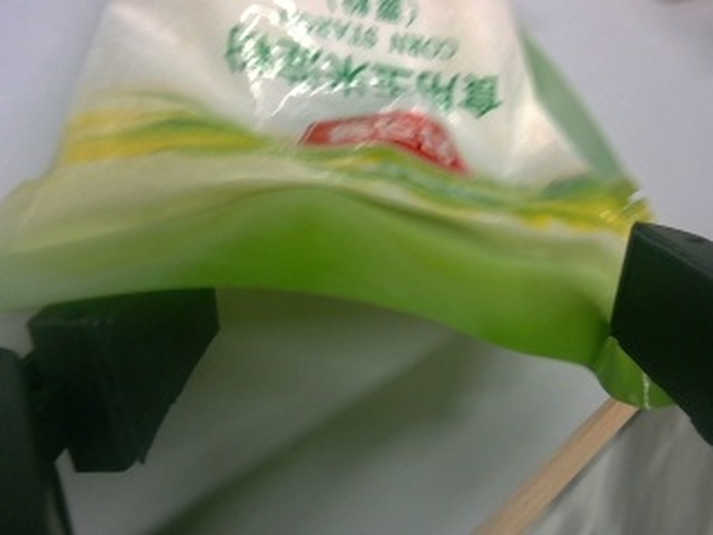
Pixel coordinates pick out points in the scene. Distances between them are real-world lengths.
The spot at (497,404) and the spot at (388,426) sit about 4.2 centimetres from each other.
The spot at (161,495) and the spot at (357,373) sit about 5.7 centimetres from each other.
The spot at (602,108) and the spot at (564,380) sit about 13.1 centimetres from each other.
In this image, the depth of the spot at (497,404) is roughly 15.4 centimetres.
